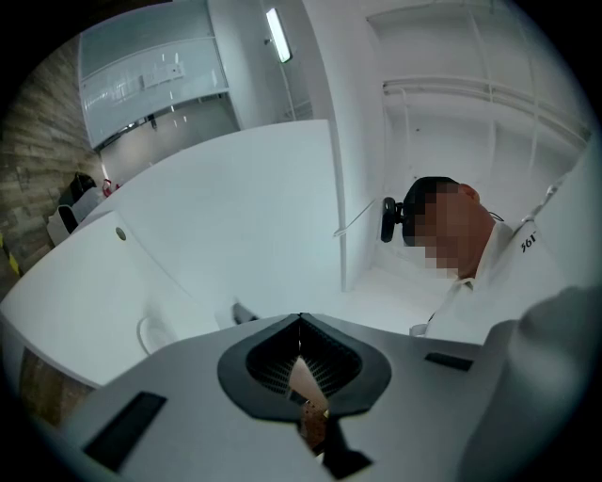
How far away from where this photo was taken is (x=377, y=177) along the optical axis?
1646 millimetres

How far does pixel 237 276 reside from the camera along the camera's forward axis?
884mm

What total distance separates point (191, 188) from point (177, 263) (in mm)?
403

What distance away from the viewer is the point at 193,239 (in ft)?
2.152

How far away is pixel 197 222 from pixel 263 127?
68.1 cm

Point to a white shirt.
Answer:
(527, 274)

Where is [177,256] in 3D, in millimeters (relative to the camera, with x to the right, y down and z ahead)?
(-667, 87, 615)

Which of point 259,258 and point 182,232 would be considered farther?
point 259,258

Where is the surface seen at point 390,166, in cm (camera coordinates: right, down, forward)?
(127.8, -107.0, 171.2)

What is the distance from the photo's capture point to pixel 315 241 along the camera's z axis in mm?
1262

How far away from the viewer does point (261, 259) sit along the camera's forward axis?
3.174 feet

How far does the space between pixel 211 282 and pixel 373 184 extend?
197.3 centimetres

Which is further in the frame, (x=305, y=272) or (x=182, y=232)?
(x=305, y=272)

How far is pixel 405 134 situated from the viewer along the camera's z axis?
4.489ft

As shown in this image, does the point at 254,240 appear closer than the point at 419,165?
Yes

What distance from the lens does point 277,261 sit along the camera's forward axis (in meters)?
1.060

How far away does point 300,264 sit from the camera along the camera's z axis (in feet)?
4.010

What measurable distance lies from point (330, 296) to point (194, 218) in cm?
180.5
